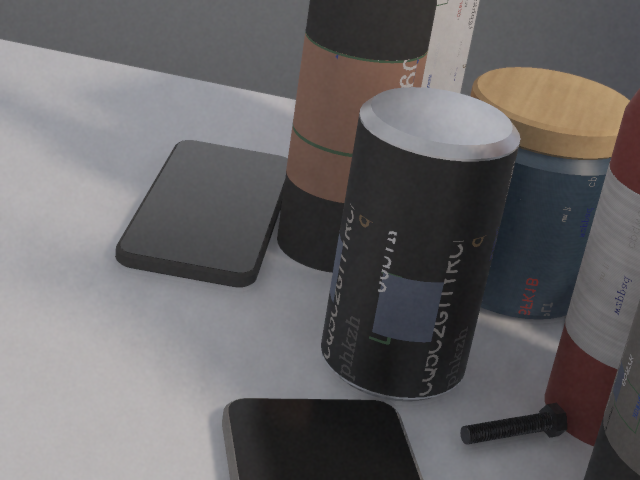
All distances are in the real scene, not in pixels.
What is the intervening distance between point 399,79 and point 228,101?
246 mm

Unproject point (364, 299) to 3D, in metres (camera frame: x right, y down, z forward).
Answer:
(0.018, 0.025, 0.490)

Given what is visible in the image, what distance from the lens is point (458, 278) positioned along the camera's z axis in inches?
18.94

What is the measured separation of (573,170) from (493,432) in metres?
0.133

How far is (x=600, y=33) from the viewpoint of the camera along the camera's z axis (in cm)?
365.9

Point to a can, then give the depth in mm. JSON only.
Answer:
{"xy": [416, 240], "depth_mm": 469}

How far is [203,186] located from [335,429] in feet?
0.704

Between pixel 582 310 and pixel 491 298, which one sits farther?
pixel 491 298

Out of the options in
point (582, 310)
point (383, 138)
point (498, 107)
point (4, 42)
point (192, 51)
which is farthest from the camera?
point (192, 51)

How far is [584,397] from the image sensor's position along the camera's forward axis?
1.629ft

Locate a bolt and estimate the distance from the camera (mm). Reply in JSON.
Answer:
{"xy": [518, 426], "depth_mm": 492}

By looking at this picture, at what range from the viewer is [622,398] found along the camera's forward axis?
1.408 ft

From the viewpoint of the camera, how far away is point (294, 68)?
3.016 meters

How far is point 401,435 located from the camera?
476 millimetres

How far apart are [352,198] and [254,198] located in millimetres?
166

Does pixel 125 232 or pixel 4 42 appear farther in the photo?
pixel 4 42

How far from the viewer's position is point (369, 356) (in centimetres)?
49.9

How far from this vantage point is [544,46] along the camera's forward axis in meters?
3.465

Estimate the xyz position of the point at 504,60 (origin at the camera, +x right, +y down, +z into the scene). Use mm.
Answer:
(515, -501, 3303)
